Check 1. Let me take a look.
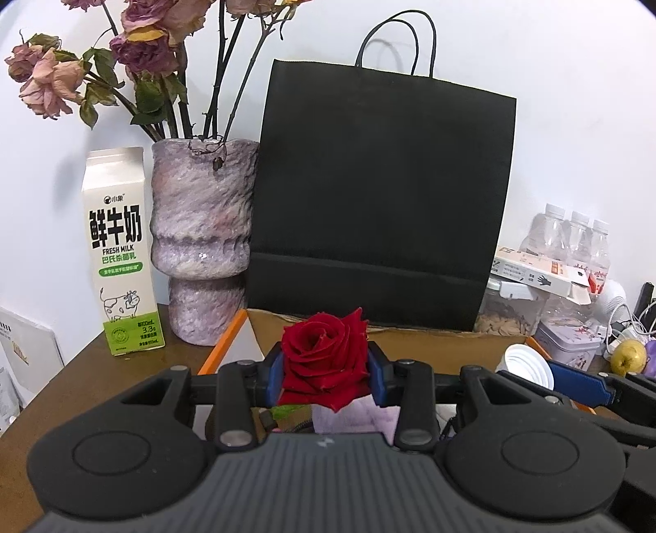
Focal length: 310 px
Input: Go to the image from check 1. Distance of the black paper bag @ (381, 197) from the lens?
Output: ~28.3 cm.
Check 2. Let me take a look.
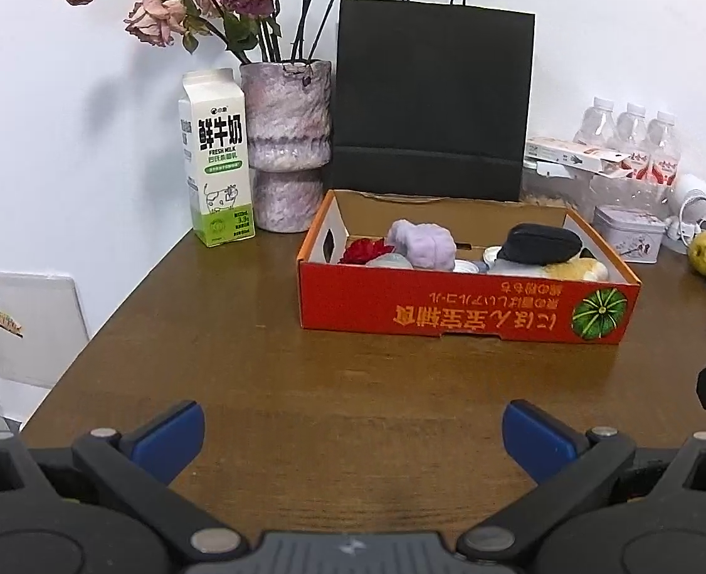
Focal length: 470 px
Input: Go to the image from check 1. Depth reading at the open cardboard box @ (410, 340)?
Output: ~30.8 cm.
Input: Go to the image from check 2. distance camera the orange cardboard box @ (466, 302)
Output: ~41.3 cm.
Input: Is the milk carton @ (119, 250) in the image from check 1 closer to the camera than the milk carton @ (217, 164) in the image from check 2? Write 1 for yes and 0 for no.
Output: 1
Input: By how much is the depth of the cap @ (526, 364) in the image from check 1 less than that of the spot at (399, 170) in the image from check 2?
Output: 45.7 cm.
